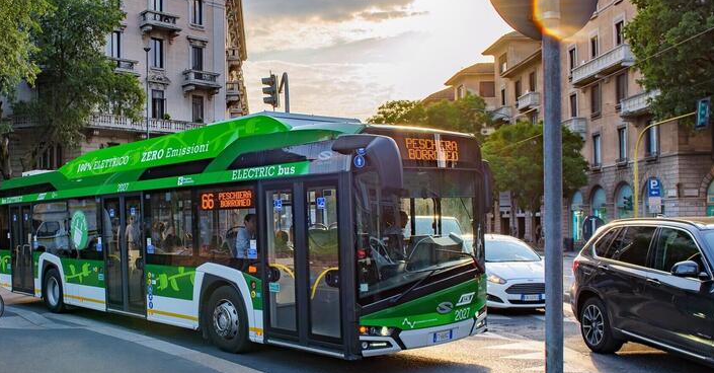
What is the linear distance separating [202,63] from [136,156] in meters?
41.4

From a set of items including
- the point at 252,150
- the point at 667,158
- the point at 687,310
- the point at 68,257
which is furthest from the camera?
the point at 667,158

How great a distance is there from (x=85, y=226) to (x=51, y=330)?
2383 mm

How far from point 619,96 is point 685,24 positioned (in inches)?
488

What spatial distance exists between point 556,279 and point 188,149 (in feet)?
27.1

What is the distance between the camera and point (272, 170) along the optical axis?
28.2 ft

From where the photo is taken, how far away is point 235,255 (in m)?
9.12

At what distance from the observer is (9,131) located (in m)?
36.6

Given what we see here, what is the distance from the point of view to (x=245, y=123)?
31.1ft

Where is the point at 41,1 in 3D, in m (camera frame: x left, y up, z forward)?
(9.48, 5.54, 21.15)

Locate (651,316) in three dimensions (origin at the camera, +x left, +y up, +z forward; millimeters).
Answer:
(-3276, -1448, 8003)

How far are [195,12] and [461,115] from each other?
71.1 ft

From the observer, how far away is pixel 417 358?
29.3 feet

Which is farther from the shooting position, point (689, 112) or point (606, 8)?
point (606, 8)

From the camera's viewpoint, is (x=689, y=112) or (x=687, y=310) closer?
(x=687, y=310)

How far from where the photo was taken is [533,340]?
10.5 metres

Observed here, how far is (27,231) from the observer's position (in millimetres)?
14994

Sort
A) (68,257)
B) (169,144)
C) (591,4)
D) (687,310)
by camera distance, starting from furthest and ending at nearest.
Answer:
(68,257) > (169,144) > (687,310) > (591,4)

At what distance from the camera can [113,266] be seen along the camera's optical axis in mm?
11981

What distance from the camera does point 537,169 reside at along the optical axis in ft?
145

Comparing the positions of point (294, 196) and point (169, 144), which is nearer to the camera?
point (294, 196)

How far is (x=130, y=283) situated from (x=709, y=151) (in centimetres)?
3396

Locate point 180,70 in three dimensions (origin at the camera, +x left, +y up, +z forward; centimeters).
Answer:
(1251, 823, 5027)
